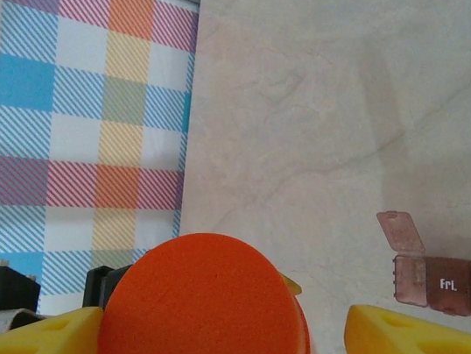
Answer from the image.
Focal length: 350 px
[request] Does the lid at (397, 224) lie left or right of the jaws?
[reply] right
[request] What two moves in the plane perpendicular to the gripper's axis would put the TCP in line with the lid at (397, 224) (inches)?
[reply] right by 5.4 inches; down by 2.6 inches
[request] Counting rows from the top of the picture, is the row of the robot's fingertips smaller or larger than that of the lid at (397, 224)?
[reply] larger
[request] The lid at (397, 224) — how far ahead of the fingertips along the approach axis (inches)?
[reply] 6.3 inches
